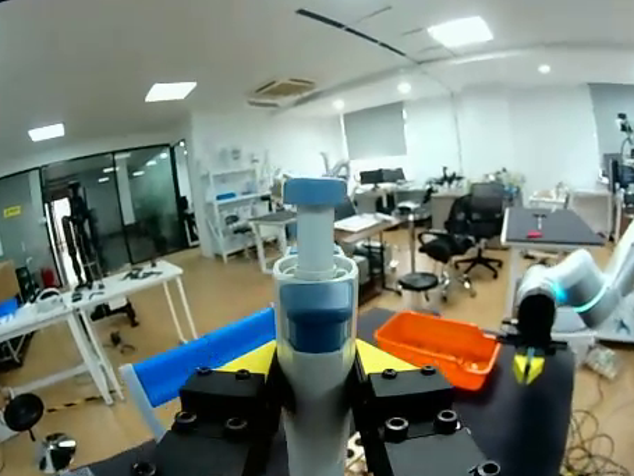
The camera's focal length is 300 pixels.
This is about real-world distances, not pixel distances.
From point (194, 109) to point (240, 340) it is 4.90 m.
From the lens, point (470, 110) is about 4.34 m away.
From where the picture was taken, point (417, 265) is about 3.42 m away.
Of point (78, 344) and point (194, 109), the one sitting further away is point (194, 109).
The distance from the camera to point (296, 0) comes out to 1.73 m.
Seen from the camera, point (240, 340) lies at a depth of 0.44 m.
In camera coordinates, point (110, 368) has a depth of 1.74 m.
